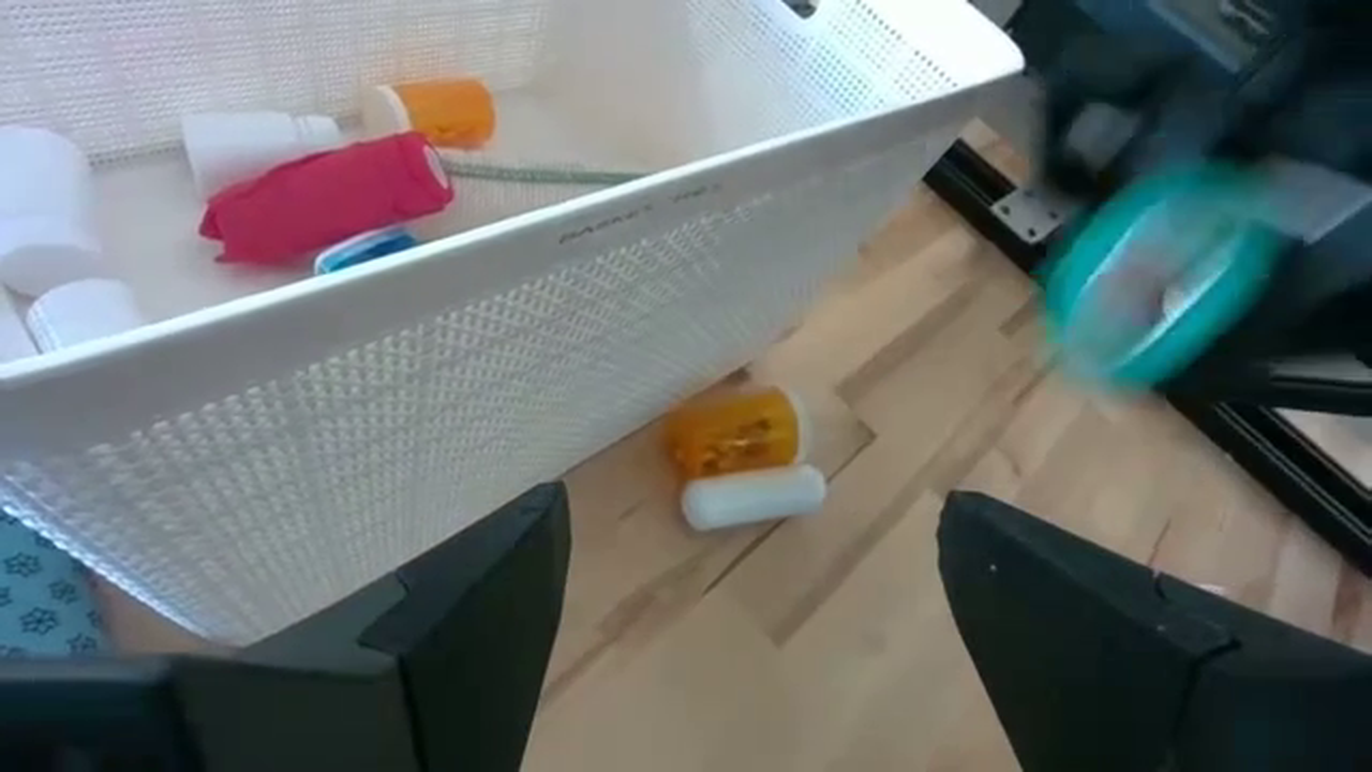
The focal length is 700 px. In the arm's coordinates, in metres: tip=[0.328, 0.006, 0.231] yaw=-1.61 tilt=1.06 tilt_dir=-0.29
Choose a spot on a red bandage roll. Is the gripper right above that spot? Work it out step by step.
Red bandage roll: at (369, 185)
Where the gripper would land: (478, 765)
Offset right in the image ≈ -0.112 m
Offset up in the image ≈ 0.241 m
Image right, in the arm's axes = (cos(yaw), sin(yaw)) = (cos(-1.61), sin(-1.61)) = (-0.039, -0.999)
Image up, in the arm's axes = (-sin(yaw), cos(yaw)) = (0.999, -0.039)
Move = offset right · image right + offset up · image up = -0.112 · (-0.039, -0.999) + 0.241 · (0.999, -0.039) = (0.245, 0.102) m
Target = tip + move = (0.328, 0.006) + (0.245, 0.102) = (0.573, 0.108) m
Distance to move = √(0.245² + 0.102²) = 0.265 m
Lined up (within 0.02 m)? 0.265 ≥ 0.02, so no
